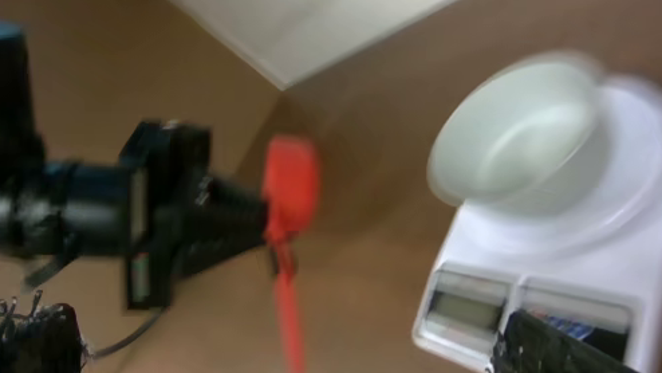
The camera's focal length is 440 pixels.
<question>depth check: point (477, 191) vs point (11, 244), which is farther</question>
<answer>Of point (477, 191) and point (11, 244), the more remote from the camera is point (477, 191).</answer>
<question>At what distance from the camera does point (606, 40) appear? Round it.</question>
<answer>Point (606, 40) lies at roughly 0.40 m from the camera.</answer>
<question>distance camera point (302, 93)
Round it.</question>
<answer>Measured from the camera, point (302, 93) is 0.99 m away.</answer>
